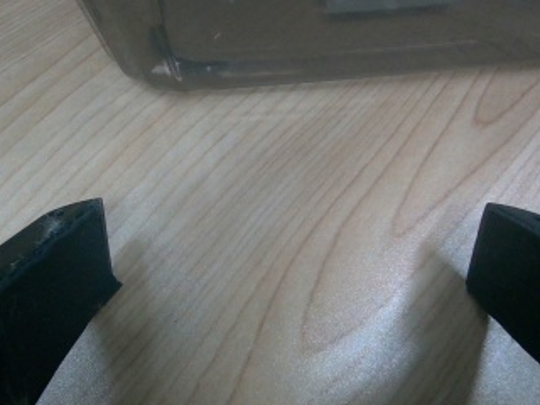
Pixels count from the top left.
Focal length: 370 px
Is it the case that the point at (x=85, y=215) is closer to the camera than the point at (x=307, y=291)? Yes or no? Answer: yes
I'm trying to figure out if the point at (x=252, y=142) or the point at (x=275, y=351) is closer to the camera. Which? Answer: point at (x=275, y=351)
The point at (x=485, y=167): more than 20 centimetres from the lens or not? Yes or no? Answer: no
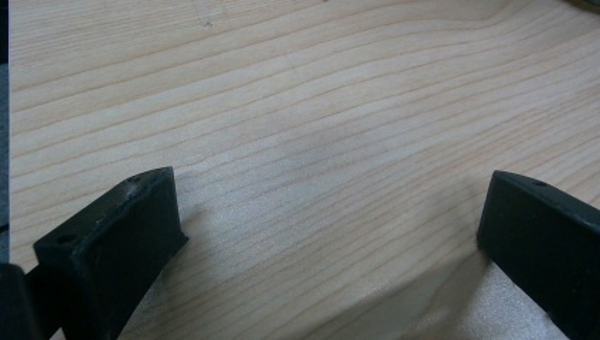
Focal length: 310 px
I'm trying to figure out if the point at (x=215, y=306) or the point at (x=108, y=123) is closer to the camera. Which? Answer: point at (x=215, y=306)
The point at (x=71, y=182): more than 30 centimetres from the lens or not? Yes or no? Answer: no
